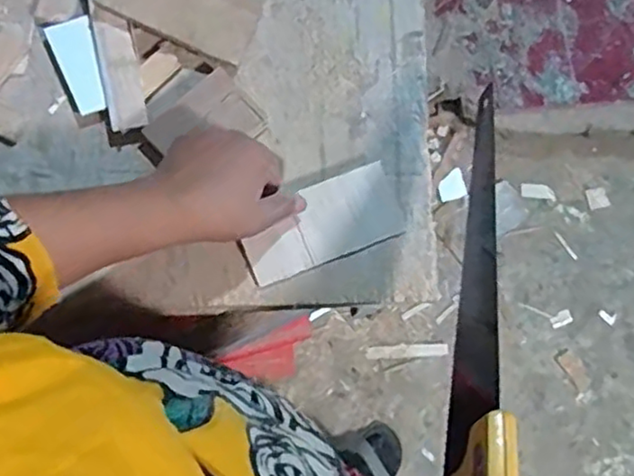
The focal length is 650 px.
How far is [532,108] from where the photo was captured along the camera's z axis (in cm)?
118.6

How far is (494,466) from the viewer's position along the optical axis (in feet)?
1.236

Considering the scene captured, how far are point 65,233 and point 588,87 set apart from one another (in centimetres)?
106.9

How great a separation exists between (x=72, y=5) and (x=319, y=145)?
0.802 ft

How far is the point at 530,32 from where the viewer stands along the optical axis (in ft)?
4.017

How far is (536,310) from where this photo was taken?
1234mm

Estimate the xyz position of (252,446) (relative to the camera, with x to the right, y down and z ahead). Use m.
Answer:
(-0.034, 0.109, 0.343)

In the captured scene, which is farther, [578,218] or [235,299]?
[578,218]

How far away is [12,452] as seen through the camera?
211 millimetres

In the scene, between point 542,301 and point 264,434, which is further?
point 542,301

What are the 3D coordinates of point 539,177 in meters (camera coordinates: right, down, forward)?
(0.441, -0.120, 1.272)

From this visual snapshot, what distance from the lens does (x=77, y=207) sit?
41.1cm

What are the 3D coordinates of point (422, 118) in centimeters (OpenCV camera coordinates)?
(9.5, -10.7, 58.1)

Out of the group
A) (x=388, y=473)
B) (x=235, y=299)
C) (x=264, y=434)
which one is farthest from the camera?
(x=388, y=473)

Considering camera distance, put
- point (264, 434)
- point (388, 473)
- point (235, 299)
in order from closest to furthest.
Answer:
point (264, 434), point (235, 299), point (388, 473)

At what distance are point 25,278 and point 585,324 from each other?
1.099 metres

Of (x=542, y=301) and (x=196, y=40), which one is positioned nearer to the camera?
(x=196, y=40)

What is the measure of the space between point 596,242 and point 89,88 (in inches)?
40.51

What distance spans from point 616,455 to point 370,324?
20.05 inches

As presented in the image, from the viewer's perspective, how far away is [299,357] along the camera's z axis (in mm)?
1238

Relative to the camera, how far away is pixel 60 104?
0.571m

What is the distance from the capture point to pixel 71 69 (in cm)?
56.4

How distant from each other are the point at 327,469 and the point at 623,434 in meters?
1.006
